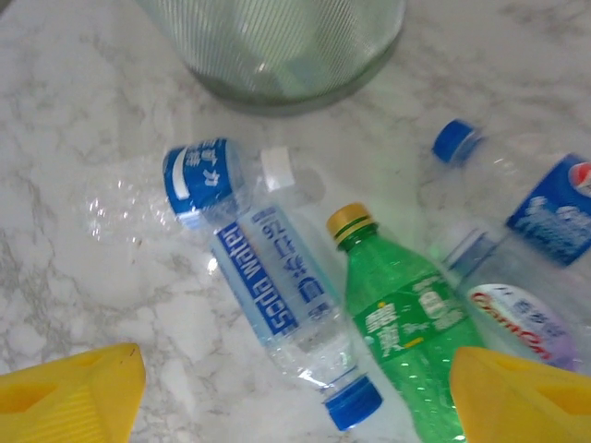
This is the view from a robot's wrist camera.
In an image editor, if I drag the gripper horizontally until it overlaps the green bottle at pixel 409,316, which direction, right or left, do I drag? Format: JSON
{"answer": "right"}

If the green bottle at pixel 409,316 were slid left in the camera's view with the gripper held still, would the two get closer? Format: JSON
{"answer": "yes"}

